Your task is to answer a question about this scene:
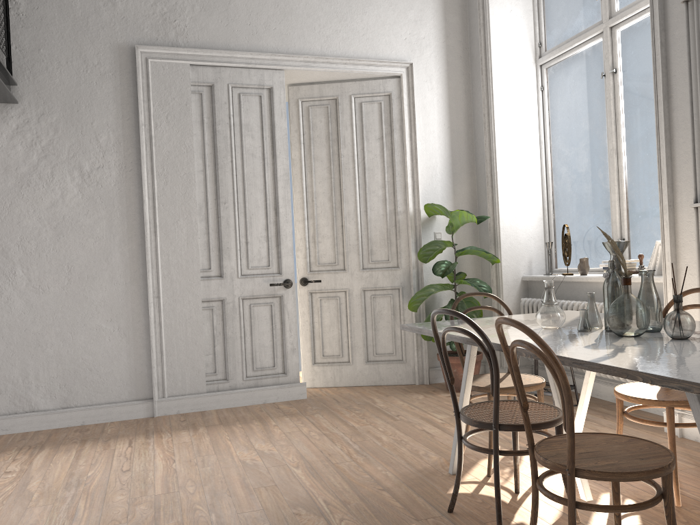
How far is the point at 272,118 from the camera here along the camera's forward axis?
517 centimetres

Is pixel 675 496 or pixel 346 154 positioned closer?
pixel 675 496

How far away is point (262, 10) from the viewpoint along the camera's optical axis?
5118 mm

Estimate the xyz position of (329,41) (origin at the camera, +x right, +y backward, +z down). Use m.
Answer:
(-0.18, -5.30, -1.98)

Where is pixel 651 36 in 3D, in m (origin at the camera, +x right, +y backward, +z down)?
(1.83, -3.67, -1.40)

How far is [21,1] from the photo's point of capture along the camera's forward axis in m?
4.55

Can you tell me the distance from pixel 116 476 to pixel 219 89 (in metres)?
3.11

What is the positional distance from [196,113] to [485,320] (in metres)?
3.05

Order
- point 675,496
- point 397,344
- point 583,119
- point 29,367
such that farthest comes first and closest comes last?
point 397,344 → point 583,119 → point 29,367 → point 675,496

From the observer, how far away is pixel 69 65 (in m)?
4.65

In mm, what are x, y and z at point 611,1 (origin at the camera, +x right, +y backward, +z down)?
(2005, -4648, -2040)

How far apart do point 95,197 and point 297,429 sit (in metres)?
2.36

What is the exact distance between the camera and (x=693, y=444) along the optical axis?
3446 millimetres

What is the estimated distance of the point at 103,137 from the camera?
472 centimetres

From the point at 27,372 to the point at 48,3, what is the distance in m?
2.80

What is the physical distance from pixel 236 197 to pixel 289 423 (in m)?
1.91

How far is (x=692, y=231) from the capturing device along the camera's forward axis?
348 centimetres

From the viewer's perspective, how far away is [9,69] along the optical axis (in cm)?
442

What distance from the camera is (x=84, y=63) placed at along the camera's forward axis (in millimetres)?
4682

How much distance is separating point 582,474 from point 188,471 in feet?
7.58

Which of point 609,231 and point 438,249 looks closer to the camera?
point 609,231

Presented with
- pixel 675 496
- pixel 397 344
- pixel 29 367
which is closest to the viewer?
pixel 675 496

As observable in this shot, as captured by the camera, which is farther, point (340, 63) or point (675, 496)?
point (340, 63)
